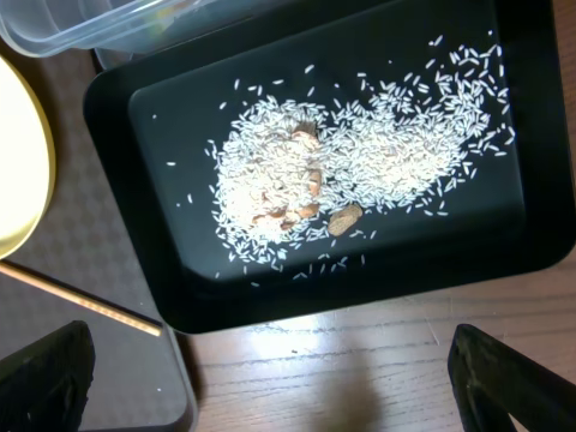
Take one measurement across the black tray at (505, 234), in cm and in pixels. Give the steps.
Real size ~ 27.5 cm
Opposite edges: (114, 193), (563, 107)
Apparent size = sqrt((563 - 114)**2 + (193 - 107)**2) = 457 px
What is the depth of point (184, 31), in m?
0.246
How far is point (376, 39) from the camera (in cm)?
24.4
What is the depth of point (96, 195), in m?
0.304
